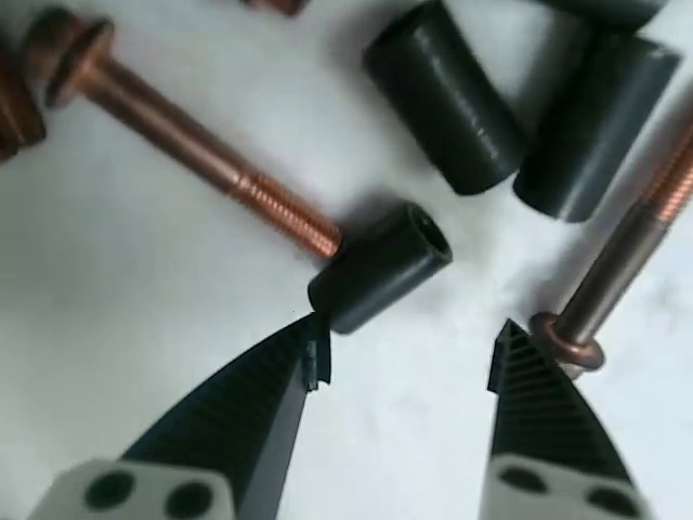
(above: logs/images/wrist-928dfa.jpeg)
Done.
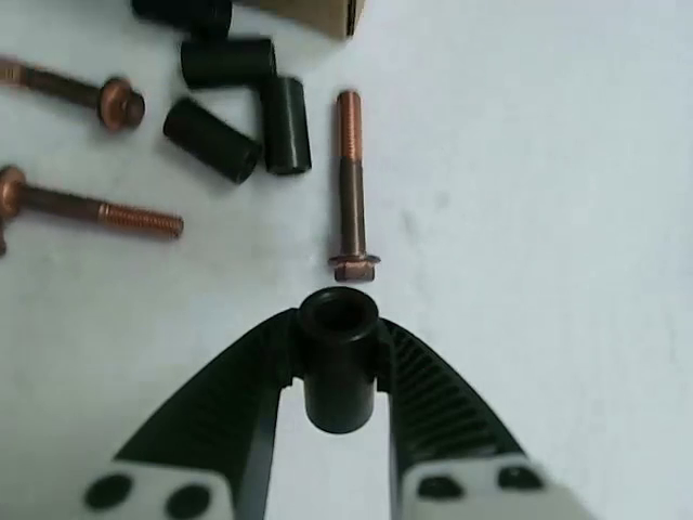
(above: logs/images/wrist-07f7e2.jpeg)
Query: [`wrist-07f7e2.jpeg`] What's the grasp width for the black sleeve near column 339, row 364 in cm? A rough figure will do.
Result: 2 cm
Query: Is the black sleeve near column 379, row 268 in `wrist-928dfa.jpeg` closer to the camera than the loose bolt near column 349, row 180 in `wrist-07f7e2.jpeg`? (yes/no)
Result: Yes
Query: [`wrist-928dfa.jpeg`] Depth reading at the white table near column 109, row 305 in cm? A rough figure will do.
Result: 14 cm
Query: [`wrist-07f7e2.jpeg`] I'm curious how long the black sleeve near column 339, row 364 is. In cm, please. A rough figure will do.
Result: 4 cm
